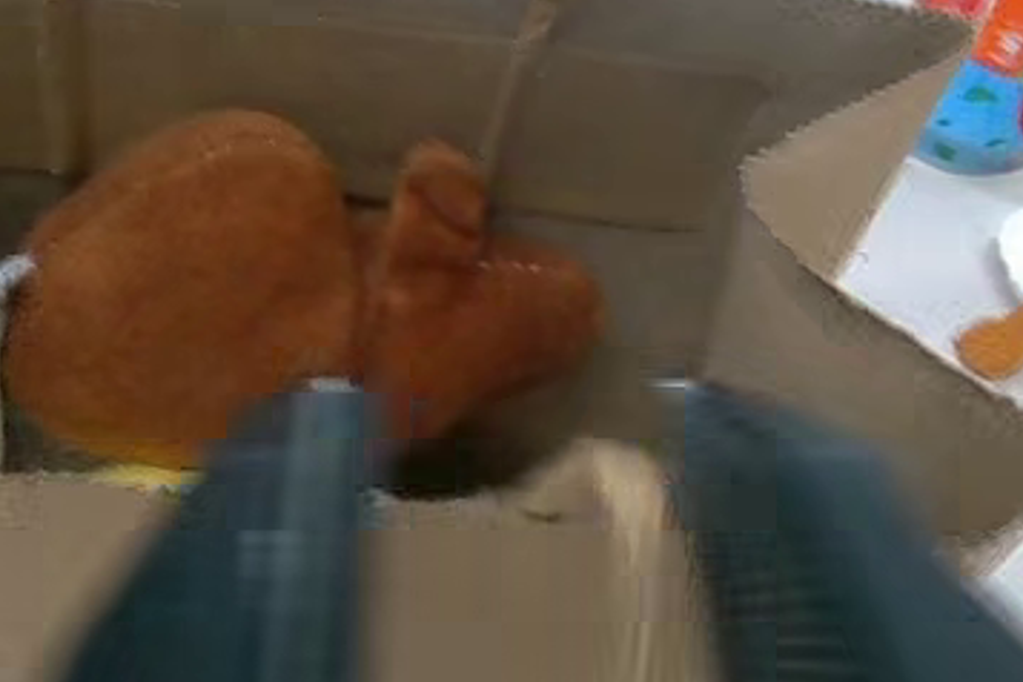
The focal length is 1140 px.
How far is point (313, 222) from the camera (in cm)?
20.8
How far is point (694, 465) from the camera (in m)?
0.091
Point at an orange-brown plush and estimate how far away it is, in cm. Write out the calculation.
Location: (190, 293)
Opposite edges: (15, 396), (339, 197)
Size in pixels = √((339 - 15)² + (396 - 197)²) = 380 px
True size ≈ 7.0 cm
Depth = focal length · true size / size in pixels = 1140 · 7.0 / 380 = 21.0 cm
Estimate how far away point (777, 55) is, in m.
0.203
